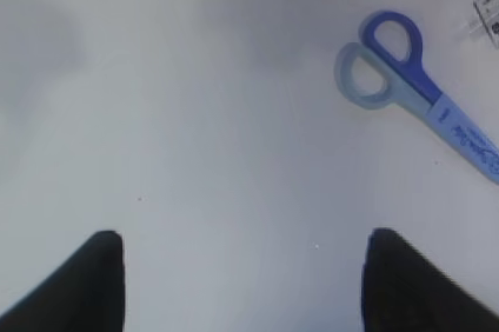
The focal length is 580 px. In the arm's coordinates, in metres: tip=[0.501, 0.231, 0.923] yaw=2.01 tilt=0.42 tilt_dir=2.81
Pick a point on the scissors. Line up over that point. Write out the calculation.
Scissors: at (407, 88)
Going straight down, the gripper lands at: (142, 162)
Error right in the picture ~ 0.136 m
Error up in the picture ~ 0.034 m
Picture right, in the arm's axes = (cos(yaw), sin(yaw)) = (cos(2.01), sin(2.01)) = (-0.425, 0.905)
Picture up, in the arm's axes = (-sin(yaw), cos(yaw)) = (-0.905, -0.425)
Move = error right * picture right + error up * picture up = 0.136 * (-0.425, 0.905) + 0.034 * (-0.905, -0.425) = (-0.089, 0.109) m
Goal = tip + move = (0.501, 0.231) + (-0.089, 0.109) = (0.412, 0.340) m
Distance to move = sqrt((-0.089)**2 + 0.109**2) = 0.141 m
Already lined up (within 0.02 m)? 0.141 >= 0.02, so no
